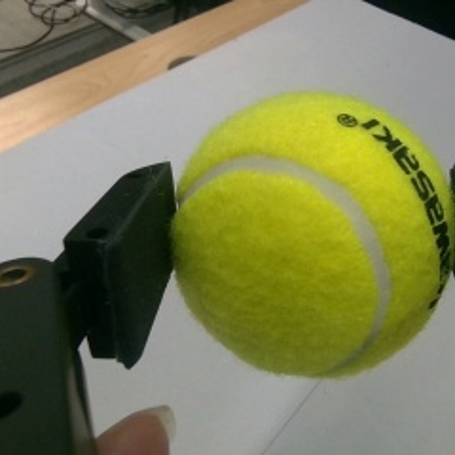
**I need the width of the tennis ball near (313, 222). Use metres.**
0.066 m

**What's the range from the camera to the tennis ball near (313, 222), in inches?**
3.2 in

